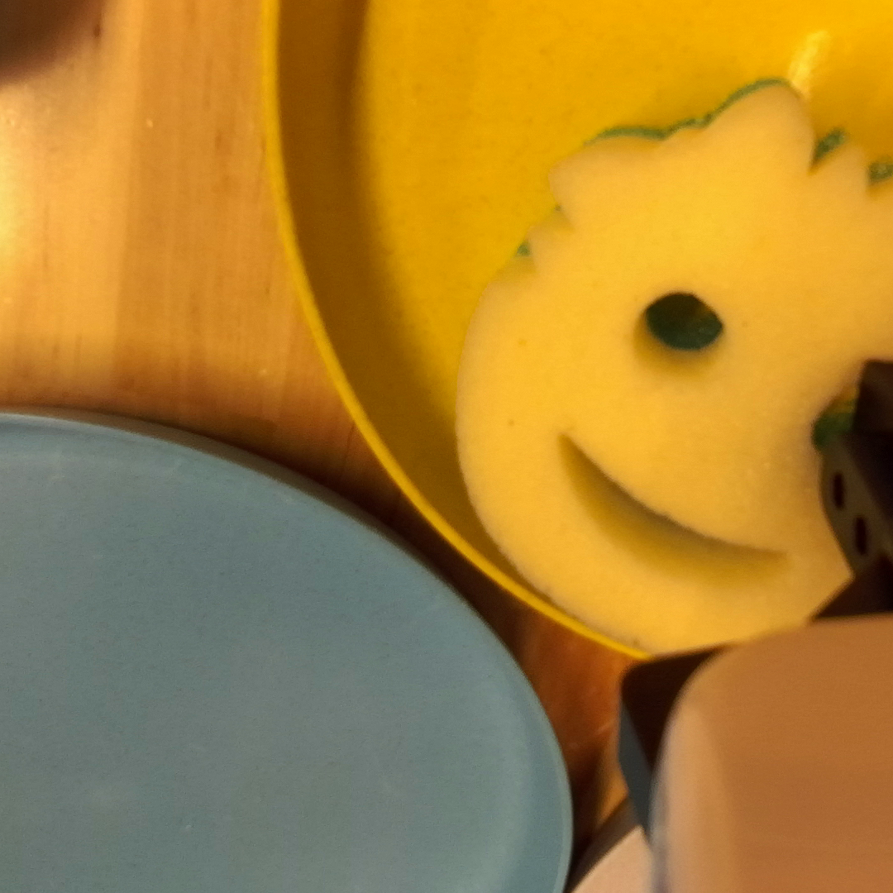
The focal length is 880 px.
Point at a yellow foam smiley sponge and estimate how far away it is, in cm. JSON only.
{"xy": [737, 268], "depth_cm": 14.3}
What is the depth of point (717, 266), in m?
0.14
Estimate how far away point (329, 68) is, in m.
0.16
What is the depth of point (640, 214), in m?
0.14
